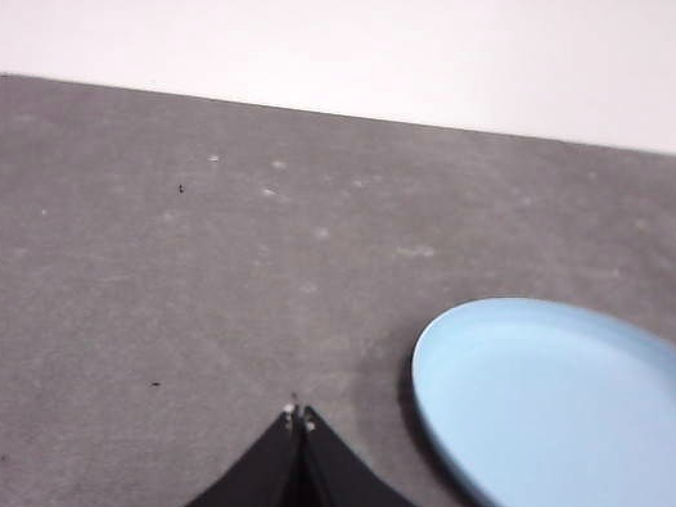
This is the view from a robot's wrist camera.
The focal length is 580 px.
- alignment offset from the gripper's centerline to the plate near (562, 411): 0.149 m right, 0.099 m down
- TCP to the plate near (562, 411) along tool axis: 0.176 m
